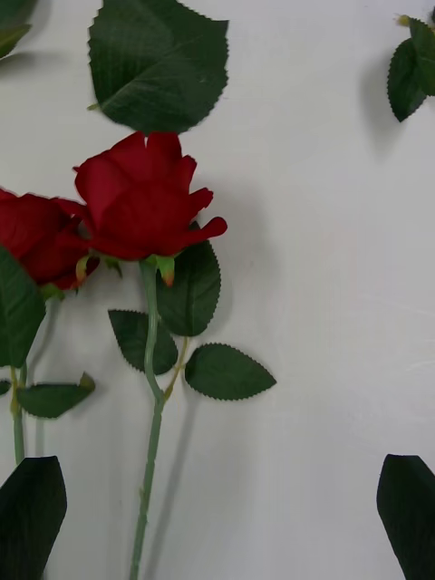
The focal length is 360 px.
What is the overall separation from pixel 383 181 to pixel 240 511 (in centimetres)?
22.6

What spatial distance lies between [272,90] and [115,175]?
0.14 metres

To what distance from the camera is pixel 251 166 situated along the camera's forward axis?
0.24 meters

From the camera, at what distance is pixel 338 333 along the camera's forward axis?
221 millimetres

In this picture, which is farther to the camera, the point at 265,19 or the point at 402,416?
the point at 265,19

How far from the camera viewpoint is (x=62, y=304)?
0.820 ft

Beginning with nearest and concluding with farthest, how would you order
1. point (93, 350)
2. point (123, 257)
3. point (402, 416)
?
1. point (123, 257)
2. point (402, 416)
3. point (93, 350)

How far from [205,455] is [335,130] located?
227mm

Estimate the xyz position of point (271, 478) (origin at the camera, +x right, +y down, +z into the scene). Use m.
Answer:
(0.036, 0.116, 0.219)

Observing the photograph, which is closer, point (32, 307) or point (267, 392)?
point (32, 307)

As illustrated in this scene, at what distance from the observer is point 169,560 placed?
0.734 feet

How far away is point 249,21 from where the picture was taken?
0.25 meters

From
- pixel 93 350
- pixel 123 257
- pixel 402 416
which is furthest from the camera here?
pixel 93 350

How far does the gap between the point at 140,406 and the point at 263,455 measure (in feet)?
0.28

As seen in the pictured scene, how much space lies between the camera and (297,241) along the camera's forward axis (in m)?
0.23

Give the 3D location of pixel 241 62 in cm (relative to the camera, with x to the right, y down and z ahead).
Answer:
(2.0, -15.9, 24.6)

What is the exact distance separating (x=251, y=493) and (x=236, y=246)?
0.514 ft

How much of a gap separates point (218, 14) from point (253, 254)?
0.579ft

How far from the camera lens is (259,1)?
0.813 ft

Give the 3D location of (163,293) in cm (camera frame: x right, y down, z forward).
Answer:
(-3.2, 0.1, 22.9)

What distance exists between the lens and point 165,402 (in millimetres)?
230

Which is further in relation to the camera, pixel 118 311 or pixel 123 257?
pixel 118 311

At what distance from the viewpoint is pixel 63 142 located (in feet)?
0.86
